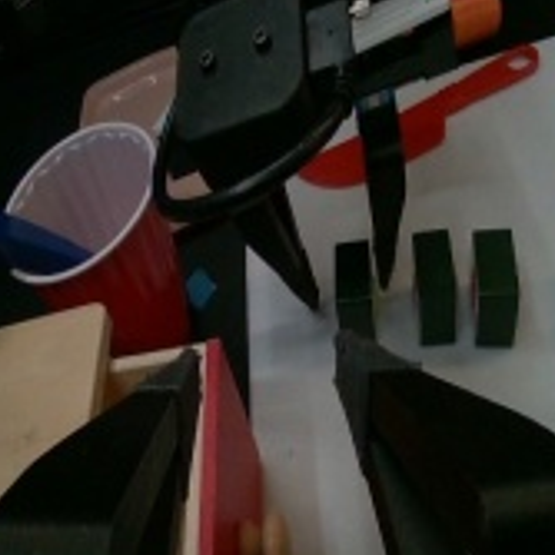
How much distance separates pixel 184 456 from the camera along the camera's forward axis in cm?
12.6

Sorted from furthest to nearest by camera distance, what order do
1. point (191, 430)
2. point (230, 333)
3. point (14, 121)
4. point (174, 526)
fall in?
point (14, 121)
point (230, 333)
point (191, 430)
point (174, 526)

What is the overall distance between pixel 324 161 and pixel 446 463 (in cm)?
31.3

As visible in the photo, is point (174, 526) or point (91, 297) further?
point (91, 297)

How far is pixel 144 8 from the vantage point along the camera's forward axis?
22.63 inches

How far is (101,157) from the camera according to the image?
308mm

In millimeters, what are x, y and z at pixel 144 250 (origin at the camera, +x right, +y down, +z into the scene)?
(-70, -10, 264)

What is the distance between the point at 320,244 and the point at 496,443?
262 mm

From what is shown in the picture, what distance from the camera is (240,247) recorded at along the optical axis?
362 mm

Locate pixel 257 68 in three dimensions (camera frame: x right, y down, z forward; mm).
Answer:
(-8, -62, 204)

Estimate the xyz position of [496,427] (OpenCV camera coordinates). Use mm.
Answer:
(37, 19, 89)

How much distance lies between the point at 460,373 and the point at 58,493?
0.239 meters

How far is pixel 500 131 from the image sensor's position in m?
0.359

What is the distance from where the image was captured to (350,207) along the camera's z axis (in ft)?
1.165

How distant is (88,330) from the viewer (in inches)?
8.67

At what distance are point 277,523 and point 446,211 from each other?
198mm

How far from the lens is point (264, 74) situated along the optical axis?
202 mm

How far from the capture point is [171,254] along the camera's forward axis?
29.1 centimetres

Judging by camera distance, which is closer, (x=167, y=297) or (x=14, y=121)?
(x=167, y=297)

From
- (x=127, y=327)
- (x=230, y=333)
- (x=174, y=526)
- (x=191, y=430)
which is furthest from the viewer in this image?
(x=230, y=333)

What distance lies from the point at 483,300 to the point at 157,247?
169mm

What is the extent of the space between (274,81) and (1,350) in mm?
152

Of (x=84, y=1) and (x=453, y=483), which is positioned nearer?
(x=453, y=483)
